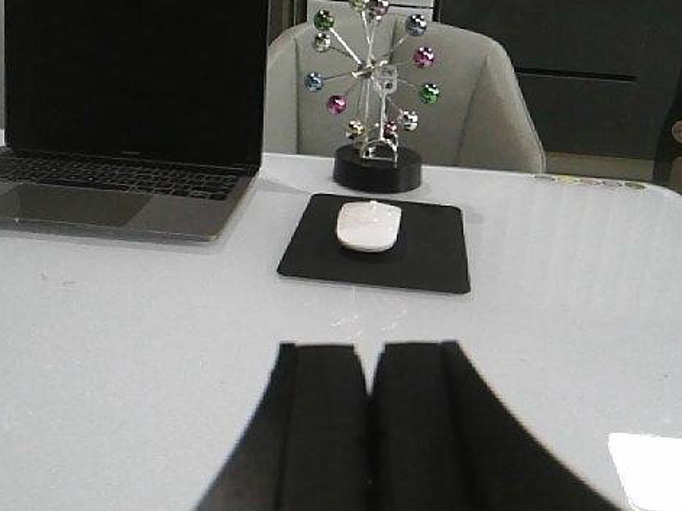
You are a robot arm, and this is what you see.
i need the depth for the mouse at (368,226)
I need it in cm.
Answer: 63.5
Please report the distance between the lens and point (201,487). I need it in cm.
Answer: 37.7
Does point (458,359) appear deeper in the image than the laptop at (118,103)? Return a boolean.
Answer: false
Hey, which is nearer the camera, point (553,251) or point (394,495)?
Answer: point (394,495)
